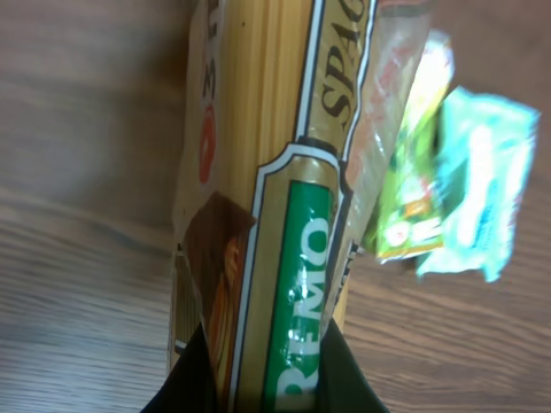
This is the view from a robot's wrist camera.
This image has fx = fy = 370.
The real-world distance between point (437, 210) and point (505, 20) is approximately sixteen centimetres.
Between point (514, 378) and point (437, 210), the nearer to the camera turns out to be point (437, 210).
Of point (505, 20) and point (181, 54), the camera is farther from point (505, 20).
